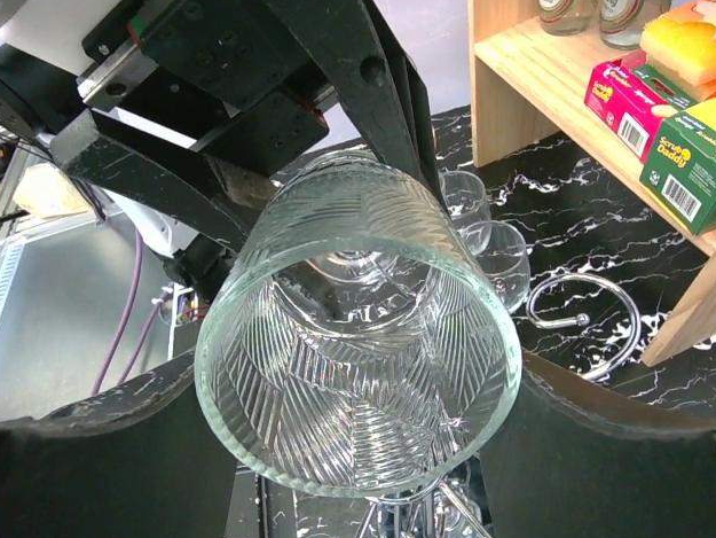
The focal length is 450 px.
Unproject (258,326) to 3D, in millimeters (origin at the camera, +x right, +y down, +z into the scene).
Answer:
(-28, 16, 128)

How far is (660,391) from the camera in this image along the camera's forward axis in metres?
0.48

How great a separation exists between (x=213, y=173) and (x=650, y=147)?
0.38m

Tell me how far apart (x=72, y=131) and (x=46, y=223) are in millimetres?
956

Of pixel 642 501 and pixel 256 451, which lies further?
pixel 256 451

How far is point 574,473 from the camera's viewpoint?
0.07 meters

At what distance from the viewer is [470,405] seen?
0.11m

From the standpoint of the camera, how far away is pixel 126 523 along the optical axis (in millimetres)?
71

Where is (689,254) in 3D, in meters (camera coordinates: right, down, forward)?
(0.427, -0.019, 0.566)

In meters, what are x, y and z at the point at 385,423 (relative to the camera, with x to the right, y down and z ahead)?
(0.007, 0.042, 0.121)

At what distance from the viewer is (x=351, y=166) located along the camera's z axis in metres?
0.14

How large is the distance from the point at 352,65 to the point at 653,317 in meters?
0.55

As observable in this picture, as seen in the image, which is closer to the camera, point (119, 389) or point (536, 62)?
point (119, 389)

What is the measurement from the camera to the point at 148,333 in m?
0.69

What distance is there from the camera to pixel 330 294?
0.15 m

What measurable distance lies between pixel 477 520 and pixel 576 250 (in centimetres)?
37.0

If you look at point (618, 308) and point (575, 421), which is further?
point (618, 308)

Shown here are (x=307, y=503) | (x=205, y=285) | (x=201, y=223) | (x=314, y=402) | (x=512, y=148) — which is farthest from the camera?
(x=512, y=148)

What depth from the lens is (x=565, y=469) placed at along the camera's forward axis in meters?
0.07

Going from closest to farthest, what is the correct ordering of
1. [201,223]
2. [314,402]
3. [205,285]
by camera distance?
[314,402], [201,223], [205,285]

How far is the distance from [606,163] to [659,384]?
260mm

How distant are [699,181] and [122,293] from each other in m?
0.79

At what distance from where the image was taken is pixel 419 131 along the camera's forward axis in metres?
0.18
